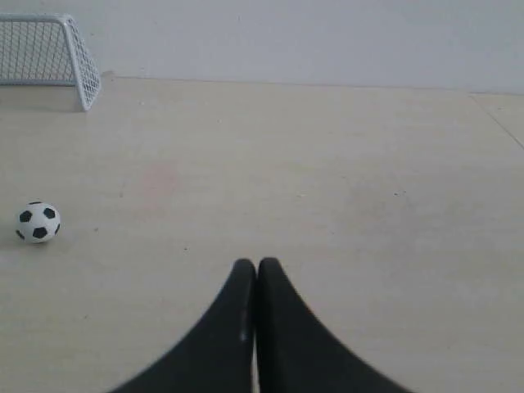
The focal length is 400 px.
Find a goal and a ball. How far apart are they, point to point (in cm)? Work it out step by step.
Goal: pixel (49, 52), depth: about 59.7 cm
Ball: pixel (38, 222), depth: about 34.1 cm
Gap in the image plane: about 25.4 cm
Depth gap = 59.7 - 34.1 = 25.6 cm
Straight-line distance = sqrt(gap in the image plane^2 + depth gap^2) = sqrt(25.4^2 + 25.6^2) = 36.1 cm
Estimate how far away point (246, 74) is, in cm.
65.4
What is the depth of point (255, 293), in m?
0.10
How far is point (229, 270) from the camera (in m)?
0.34
